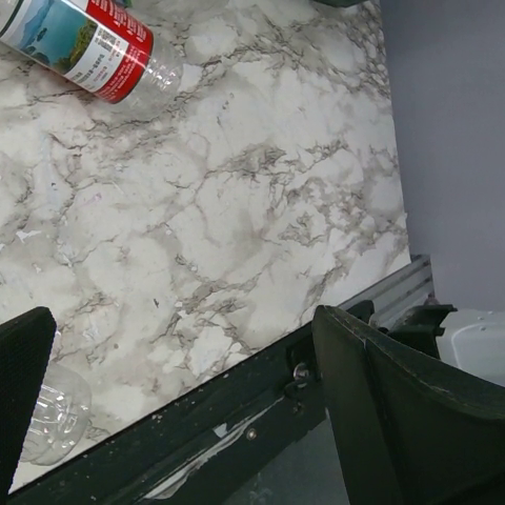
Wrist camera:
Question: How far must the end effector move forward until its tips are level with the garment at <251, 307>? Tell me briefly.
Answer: I can't see the garment here.

